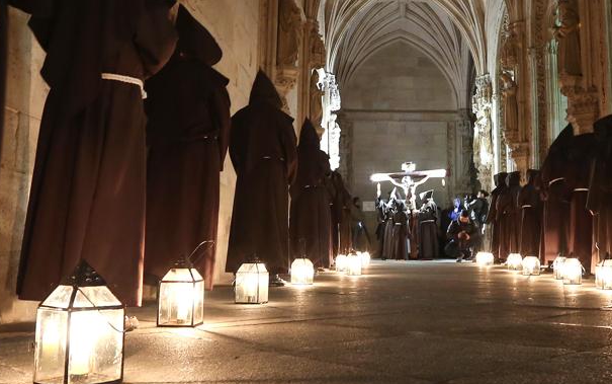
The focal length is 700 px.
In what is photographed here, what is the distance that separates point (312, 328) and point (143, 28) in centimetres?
159

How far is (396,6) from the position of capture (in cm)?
3056

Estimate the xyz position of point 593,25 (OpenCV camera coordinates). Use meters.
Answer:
(4.82, -2.77, 11.00)

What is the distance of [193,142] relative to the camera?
15.5ft

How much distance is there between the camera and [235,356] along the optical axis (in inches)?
105

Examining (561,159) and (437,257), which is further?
(437,257)

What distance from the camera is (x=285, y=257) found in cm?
688

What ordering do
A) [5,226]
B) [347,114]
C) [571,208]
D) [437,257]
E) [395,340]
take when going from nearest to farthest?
[395,340] < [5,226] < [571,208] < [437,257] < [347,114]

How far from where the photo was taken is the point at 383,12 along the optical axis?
30.9m

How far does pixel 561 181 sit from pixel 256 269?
576 cm

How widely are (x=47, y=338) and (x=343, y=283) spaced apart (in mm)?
6127

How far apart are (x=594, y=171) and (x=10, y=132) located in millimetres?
5542

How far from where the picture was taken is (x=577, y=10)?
1165 cm

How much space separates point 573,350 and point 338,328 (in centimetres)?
122

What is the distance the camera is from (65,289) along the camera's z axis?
2.18 m

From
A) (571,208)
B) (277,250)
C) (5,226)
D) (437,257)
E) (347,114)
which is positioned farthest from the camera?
(347,114)

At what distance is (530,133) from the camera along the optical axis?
16.6 metres

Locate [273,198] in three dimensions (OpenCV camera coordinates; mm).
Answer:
(-262, 38, 6488)

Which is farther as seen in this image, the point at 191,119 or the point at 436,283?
the point at 436,283

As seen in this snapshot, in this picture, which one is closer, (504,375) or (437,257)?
(504,375)

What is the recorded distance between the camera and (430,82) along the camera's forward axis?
112 ft

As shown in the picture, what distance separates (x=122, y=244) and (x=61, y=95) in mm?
693

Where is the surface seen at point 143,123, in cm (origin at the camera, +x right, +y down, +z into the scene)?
(-72, -32, 330)
